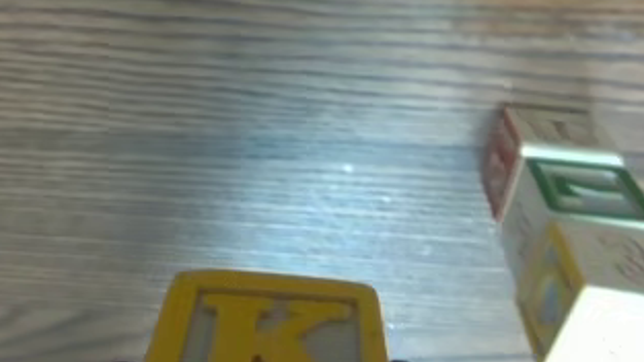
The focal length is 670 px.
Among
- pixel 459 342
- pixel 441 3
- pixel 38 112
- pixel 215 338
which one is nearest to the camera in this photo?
pixel 215 338

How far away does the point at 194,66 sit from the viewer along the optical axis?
0.22m

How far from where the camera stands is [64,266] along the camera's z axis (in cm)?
27.4

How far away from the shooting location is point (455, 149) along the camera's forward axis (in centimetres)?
24.1

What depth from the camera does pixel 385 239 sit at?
0.26m

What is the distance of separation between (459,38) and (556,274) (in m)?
0.08

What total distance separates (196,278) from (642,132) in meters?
0.19

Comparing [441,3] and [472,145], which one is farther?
[472,145]

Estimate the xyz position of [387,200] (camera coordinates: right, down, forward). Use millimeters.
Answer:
(24, 7, 254)

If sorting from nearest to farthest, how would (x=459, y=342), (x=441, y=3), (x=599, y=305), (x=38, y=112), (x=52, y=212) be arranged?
(x=599, y=305) < (x=441, y=3) < (x=38, y=112) < (x=52, y=212) < (x=459, y=342)

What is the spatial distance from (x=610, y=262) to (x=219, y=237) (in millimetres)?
145

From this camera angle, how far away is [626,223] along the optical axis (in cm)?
18.3

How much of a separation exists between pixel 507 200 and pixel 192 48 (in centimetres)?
11.2

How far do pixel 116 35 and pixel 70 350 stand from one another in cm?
16.0

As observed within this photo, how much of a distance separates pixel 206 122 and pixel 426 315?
0.406 ft

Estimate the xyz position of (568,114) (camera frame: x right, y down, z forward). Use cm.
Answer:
(8.0, -2.2, 22.9)

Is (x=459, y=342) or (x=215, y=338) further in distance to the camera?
(x=459, y=342)

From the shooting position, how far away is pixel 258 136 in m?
0.24

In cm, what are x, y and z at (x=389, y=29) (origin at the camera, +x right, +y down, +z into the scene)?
(2.1, -4.9, 21.7)

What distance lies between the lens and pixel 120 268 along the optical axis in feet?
0.90

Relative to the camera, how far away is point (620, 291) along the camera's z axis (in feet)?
0.53

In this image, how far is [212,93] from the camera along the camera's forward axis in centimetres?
23.0

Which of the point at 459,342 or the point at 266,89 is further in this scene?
the point at 459,342
